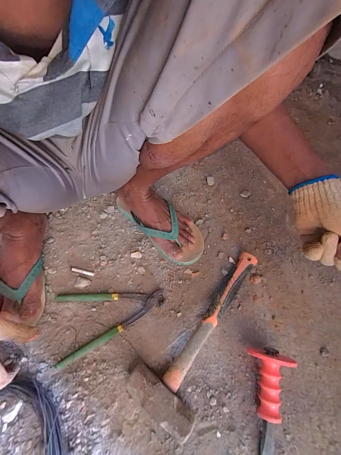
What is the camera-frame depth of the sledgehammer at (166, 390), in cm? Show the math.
Edges: (249, 252), (177, 441)
True size across the view ≈ 39.2 cm
Size in the image = sqrt((249 - 177)^2 + (441 - 252)^2) = 202 px
Focal length ≈ 210 px
Distance from the camera = focal length * true size / size in the image = 210 * 39.2 / 202 = 40.8 cm
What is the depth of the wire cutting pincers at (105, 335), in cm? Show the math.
Edges: (55, 298), (163, 292)
True size across the view ≈ 21.9 cm
Size in the image = sqrt((163 - 55)^2 + (298 - 292)^2) = 108 px
Distance from the camera = focal length * true size / size in the image = 210 * 21.9 / 108 = 42.6 cm
